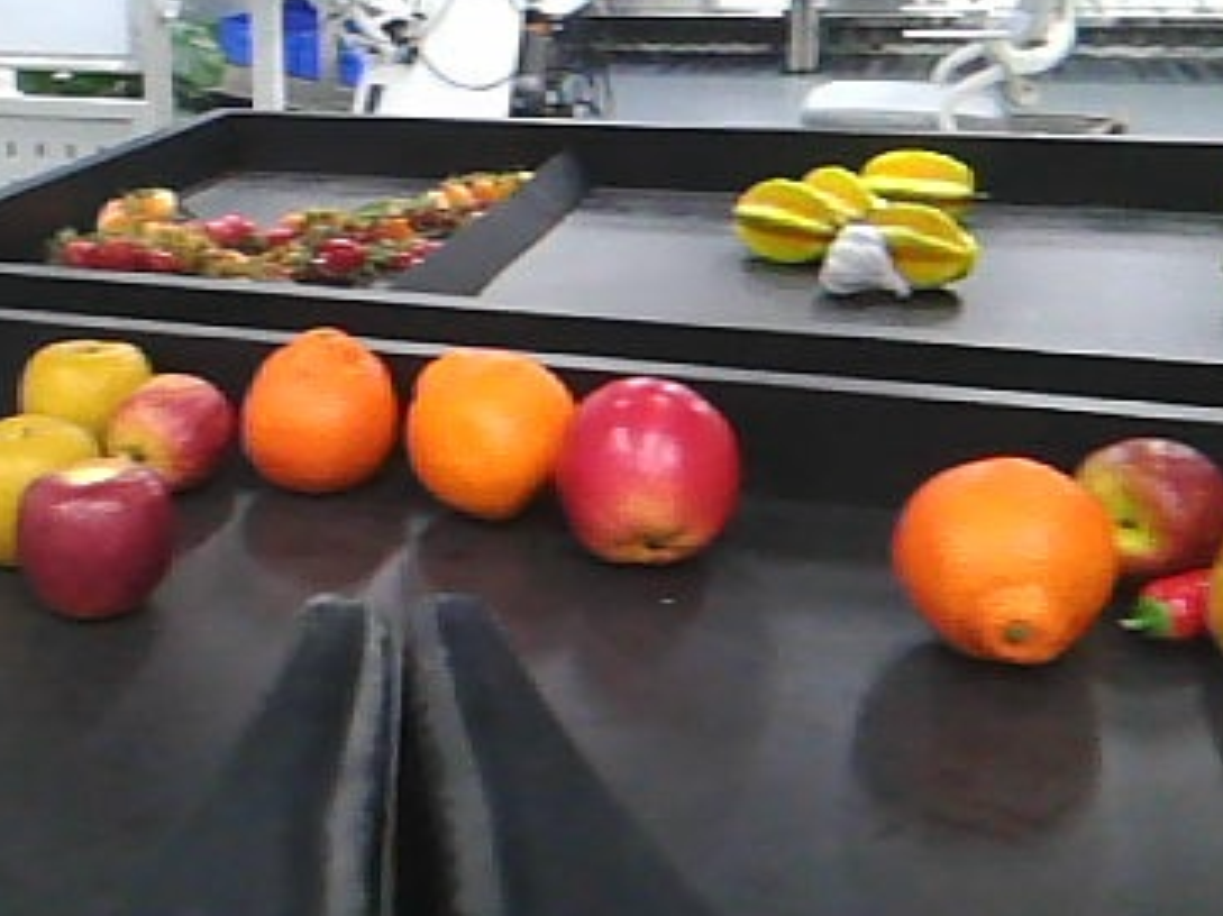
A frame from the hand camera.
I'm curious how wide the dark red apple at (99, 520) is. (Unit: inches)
approximately 2.9 in
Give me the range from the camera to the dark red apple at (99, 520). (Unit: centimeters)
approximately 80.3 cm
